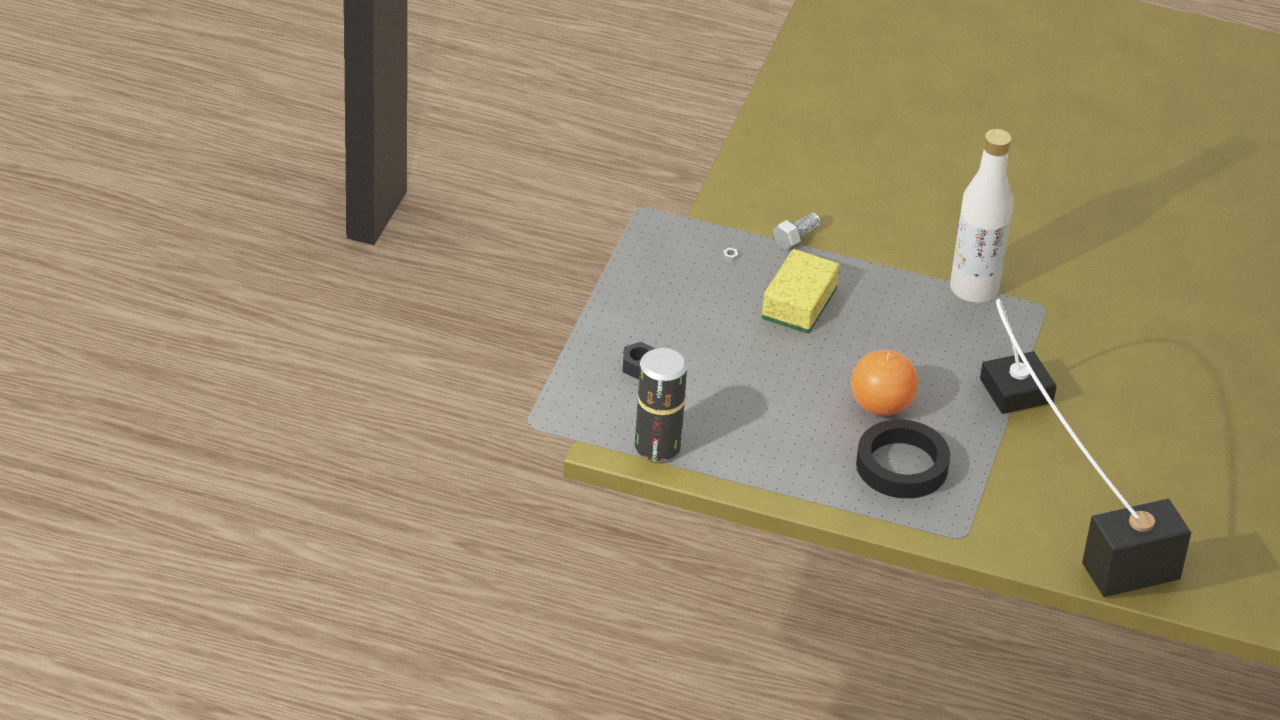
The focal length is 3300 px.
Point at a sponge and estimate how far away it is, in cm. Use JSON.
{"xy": [800, 291], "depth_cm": 392.7}
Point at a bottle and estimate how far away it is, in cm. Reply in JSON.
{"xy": [984, 224], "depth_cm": 390.8}
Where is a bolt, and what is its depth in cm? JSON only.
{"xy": [795, 230], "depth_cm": 402.7}
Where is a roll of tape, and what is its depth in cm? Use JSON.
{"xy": [896, 480], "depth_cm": 371.9}
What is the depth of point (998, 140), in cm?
385.2
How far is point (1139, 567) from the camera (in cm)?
361.7
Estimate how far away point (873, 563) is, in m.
4.867
